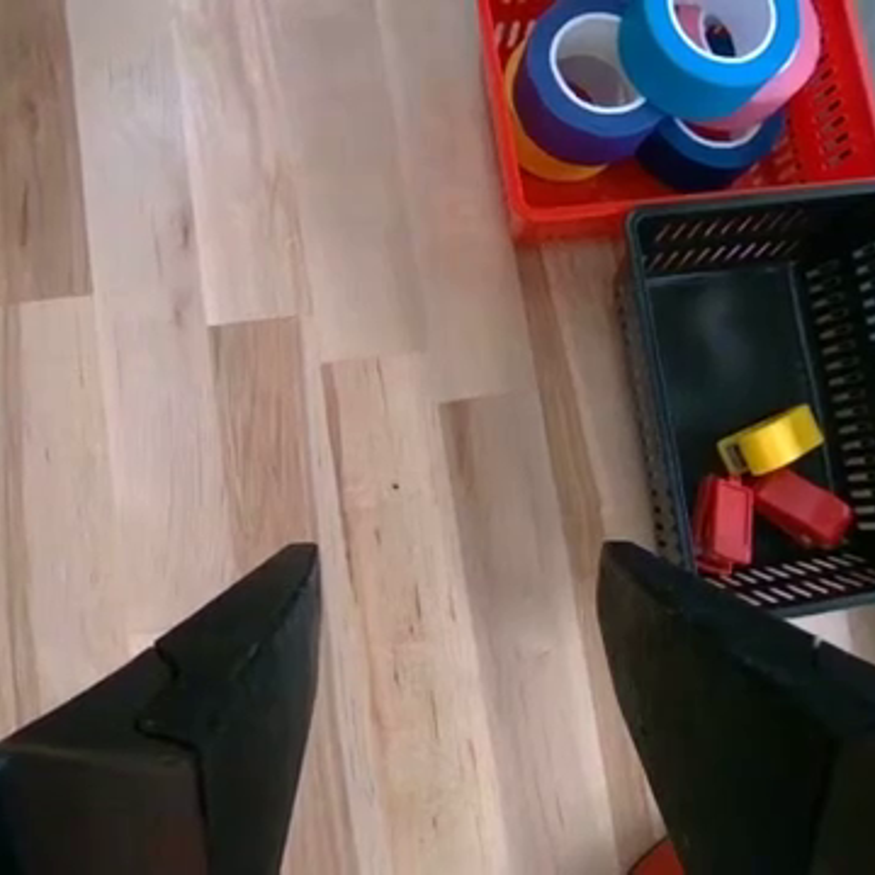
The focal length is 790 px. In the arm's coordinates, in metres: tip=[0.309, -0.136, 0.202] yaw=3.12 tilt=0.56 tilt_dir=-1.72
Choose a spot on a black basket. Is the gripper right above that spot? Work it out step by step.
Black basket: at (774, 312)
Going straight down, the gripper lands at: (381, 587)
Gap right in the image: about 0.171 m
Gap up in the image: about 0.119 m
Image right, in the arm's axes = (cos(yaw), sin(yaw)) = (cos(3.12), sin(3.12)) = (-1.000, 0.022)
Image up, in the arm's axes = (-sin(yaw), cos(yaw)) = (-0.022, -1.000)
Move = gap right * image right + gap up * image up = 0.171 * (-1.000, 0.022) + 0.119 * (-0.022, -1.000) = (-0.174, -0.115) m
Goal = tip + move = (0.309, -0.136) + (-0.174, -0.115) = (0.135, -0.251) m
Length of the move = sqrt((-0.174)^2 + (-0.115)^2) = 0.209 m
Lined up (within 0.02 m)? 0.209 >= 0.02, so no
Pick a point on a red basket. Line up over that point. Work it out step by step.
Red basket: at (832, 149)
Going straight down, the gripper lands at: (381, 587)
Gap right in the image: about 0.183 m
Gap up in the image: about 0.177 m
Image right, in the arm's axes = (cos(yaw), sin(yaw)) = (cos(3.12), sin(3.12)) = (-1.000, 0.022)
Image up, in the arm's axes = (-sin(yaw), cos(yaw)) = (-0.022, -1.000)
Move = gap right * image right + gap up * image up = 0.183 * (-1.000, 0.022) + 0.177 * (-0.022, -1.000) = (-0.187, -0.173) m
Goal = tip + move = (0.309, -0.136) + (-0.187, -0.173) = (0.122, -0.309) m
Length of the move = sqrt((-0.187)^2 + (-0.173)^2) = 0.255 m
Lined up already (within 0.02 m)? 0.255 >= 0.02, so no
